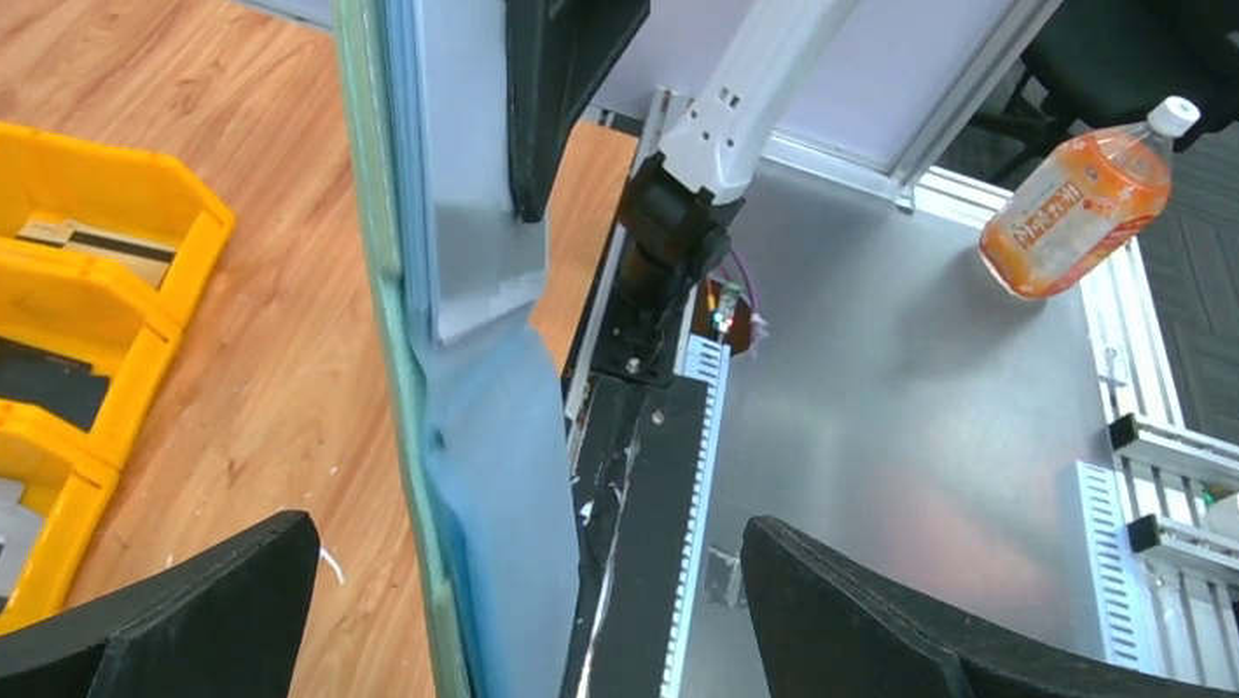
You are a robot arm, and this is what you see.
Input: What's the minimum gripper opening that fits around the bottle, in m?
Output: The physical width of the bottle comes out to 0.102 meters.
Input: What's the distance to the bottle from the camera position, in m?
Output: The distance from the camera to the bottle comes out to 0.683 meters.
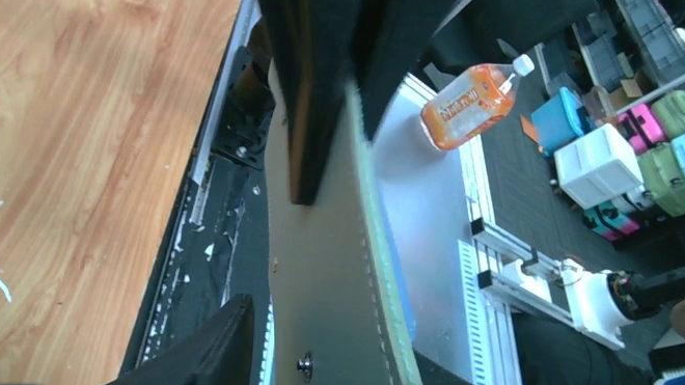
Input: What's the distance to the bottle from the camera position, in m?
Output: The distance from the camera to the bottle comes out to 0.769 meters.
